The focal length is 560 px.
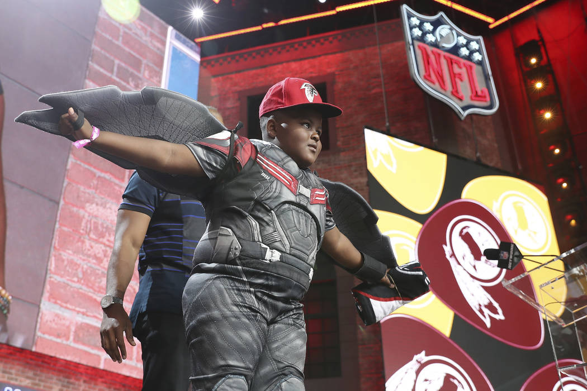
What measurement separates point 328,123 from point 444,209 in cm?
415

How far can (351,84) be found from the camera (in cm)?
953

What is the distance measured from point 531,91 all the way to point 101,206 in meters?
7.45

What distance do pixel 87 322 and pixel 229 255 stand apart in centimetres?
353

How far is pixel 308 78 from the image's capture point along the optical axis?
9836 millimetres

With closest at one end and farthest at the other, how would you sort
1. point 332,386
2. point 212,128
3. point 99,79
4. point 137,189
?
1. point 212,128
2. point 137,189
3. point 99,79
4. point 332,386

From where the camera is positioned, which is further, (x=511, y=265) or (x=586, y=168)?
(x=586, y=168)

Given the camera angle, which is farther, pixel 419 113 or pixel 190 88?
pixel 419 113

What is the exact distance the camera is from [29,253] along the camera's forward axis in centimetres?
435

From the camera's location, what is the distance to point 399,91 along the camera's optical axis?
30.4ft

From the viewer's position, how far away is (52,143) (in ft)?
15.1

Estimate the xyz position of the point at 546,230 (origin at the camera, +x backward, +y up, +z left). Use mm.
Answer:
(-6605, -416, -3009)

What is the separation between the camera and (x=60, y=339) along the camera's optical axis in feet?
14.2

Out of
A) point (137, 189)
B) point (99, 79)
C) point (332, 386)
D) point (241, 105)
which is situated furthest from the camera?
point (241, 105)

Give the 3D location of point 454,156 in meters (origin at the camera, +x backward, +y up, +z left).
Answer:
(-6.45, 0.45, -1.87)

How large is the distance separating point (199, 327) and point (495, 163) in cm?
850

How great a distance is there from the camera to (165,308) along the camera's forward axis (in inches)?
75.8

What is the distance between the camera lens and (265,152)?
1.68 m

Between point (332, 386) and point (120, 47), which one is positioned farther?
point (332, 386)

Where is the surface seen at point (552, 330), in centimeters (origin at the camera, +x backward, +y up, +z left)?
(-356, -87, -166)

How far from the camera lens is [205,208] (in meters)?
1.61

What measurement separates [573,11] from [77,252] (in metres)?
8.78

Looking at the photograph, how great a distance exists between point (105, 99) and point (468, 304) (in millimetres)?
4779
